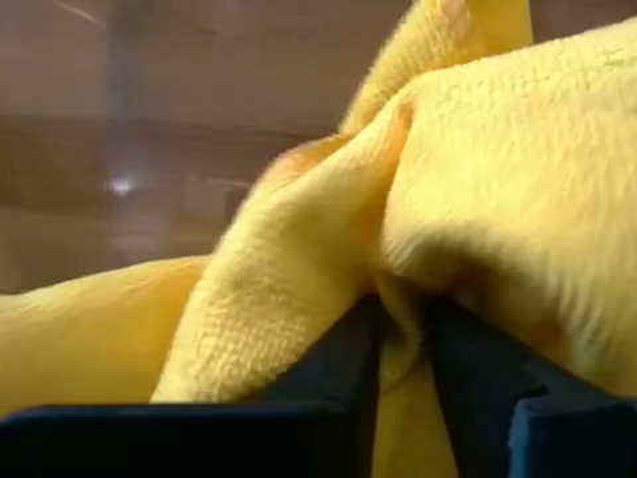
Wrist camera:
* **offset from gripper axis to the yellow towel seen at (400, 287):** Left 3 mm, then up 12 mm
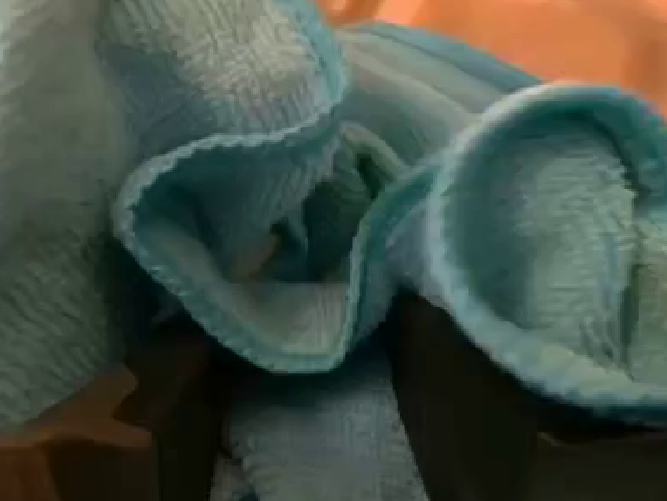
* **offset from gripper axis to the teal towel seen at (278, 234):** Left 8 mm, then up 22 mm
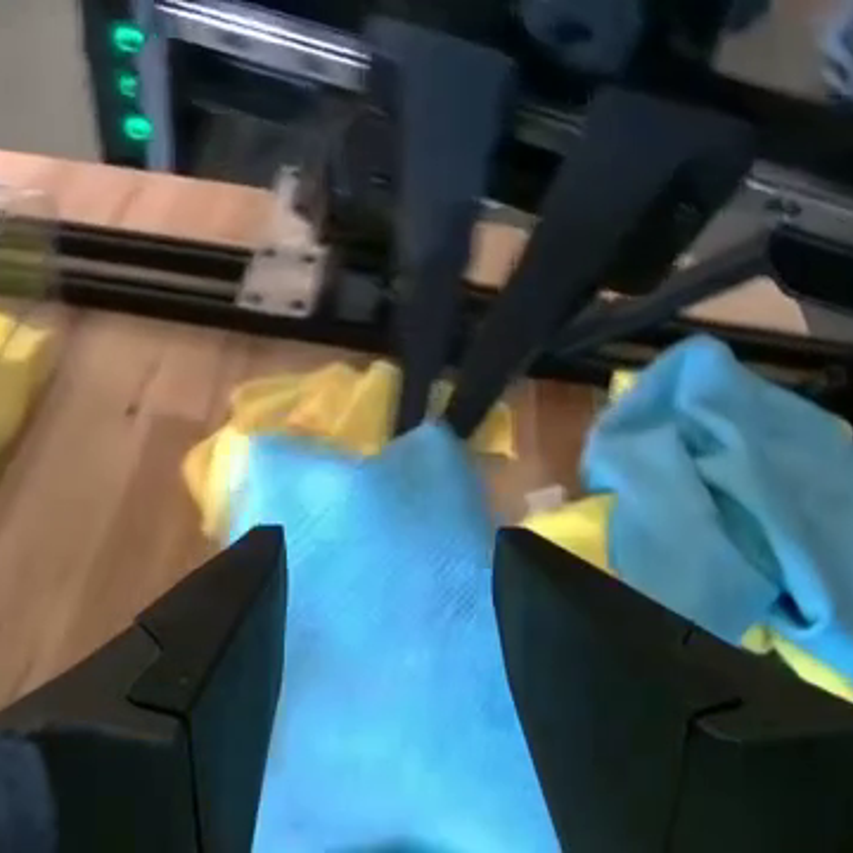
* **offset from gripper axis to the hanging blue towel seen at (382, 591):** Left 2 mm, then down 10 mm
